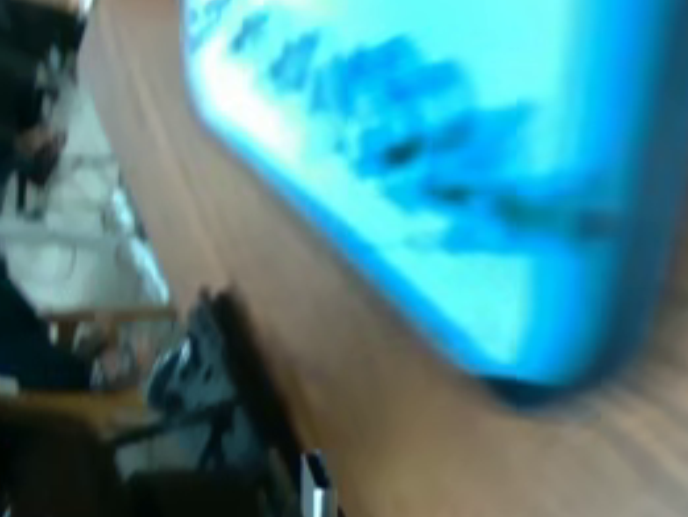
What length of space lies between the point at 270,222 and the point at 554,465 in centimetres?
23.8

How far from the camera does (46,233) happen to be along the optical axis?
3.252 meters

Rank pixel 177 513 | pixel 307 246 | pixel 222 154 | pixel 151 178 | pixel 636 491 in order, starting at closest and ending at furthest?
pixel 636 491
pixel 177 513
pixel 307 246
pixel 222 154
pixel 151 178

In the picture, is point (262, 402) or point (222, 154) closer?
point (262, 402)

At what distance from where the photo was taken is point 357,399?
403 mm

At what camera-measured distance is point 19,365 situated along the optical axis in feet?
6.349

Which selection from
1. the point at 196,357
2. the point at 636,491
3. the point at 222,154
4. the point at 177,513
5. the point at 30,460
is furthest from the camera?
the point at 222,154

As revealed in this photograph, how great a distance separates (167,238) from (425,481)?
12.36 inches

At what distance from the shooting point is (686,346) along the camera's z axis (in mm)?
266

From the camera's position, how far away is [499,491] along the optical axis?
1.060 feet

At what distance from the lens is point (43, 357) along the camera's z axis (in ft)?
6.522

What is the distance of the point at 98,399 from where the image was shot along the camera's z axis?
6.905 ft

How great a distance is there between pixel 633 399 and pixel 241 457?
21.9 centimetres

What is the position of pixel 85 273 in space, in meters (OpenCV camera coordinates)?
(-0.988, 0.060, 3.273)

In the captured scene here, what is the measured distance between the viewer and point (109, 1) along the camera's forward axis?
75.4cm

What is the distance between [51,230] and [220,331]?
2.960 metres

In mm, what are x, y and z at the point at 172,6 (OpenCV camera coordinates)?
(-125, -182, 639)

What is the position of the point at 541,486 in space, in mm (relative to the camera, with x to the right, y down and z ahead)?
(72, 83, 307)

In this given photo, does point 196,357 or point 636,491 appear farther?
point 196,357

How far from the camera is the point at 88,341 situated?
2345mm

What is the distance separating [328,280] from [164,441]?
13.3 cm

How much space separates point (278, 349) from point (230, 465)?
0.070m
